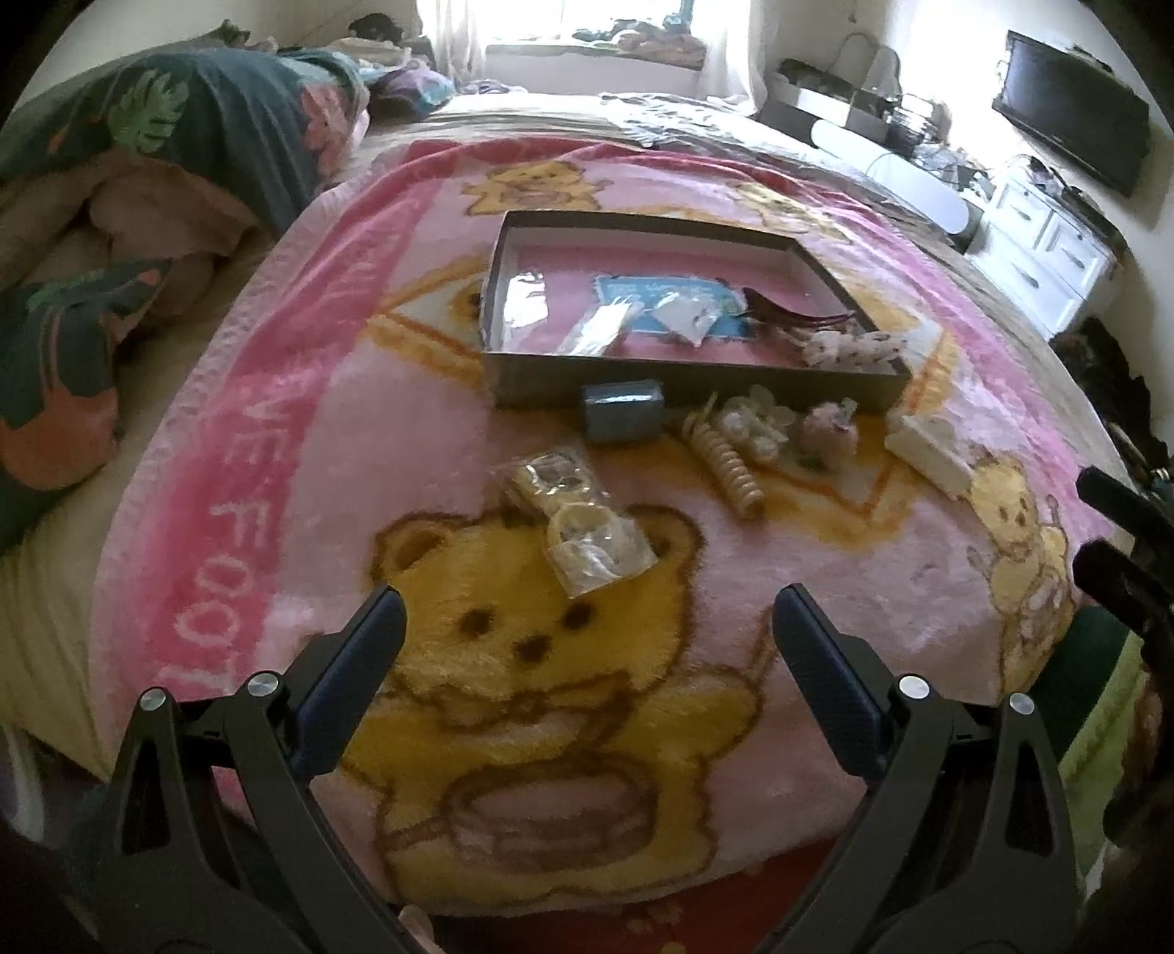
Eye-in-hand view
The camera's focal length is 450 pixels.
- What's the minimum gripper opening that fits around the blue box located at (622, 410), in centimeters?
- Approximately 4.4cm.
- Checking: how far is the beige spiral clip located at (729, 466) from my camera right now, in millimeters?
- Approximately 230mm.
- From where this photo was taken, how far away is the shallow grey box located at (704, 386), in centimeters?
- Approximately 25.2cm.
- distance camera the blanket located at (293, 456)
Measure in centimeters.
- Approximately 22.7cm.
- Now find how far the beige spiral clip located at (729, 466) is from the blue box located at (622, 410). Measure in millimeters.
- Approximately 63mm.
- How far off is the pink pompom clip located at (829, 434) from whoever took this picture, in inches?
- Approximately 9.1in.
